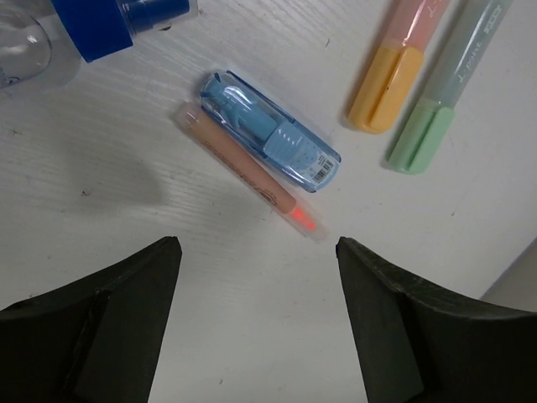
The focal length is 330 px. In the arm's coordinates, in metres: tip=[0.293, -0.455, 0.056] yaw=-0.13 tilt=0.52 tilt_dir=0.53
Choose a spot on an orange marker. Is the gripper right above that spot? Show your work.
Orange marker: at (190, 117)
Spot straight below the gripper: (231, 202)
Gap right in the picture ~ -0.016 m
Gap up in the picture ~ 0.049 m
Picture right, in the arm's axes = (cos(yaw), sin(yaw)) = (cos(-0.13), sin(-0.13)) = (0.992, -0.130)
Picture up, in the arm's axes = (-sin(yaw), cos(yaw)) = (0.130, 0.992)
Move = gap right * picture right + gap up * picture up = -0.016 * (0.992, -0.130) + 0.049 * (0.130, 0.992) = (-0.010, 0.051) m
New position = tip + move = (0.293, -0.455) + (-0.010, 0.051) = (0.283, -0.404) m
Length of the move = sqrt((-0.010)**2 + 0.051**2) = 0.052 m
Lined up (within 0.02 m)? 0.052 >= 0.02, so no
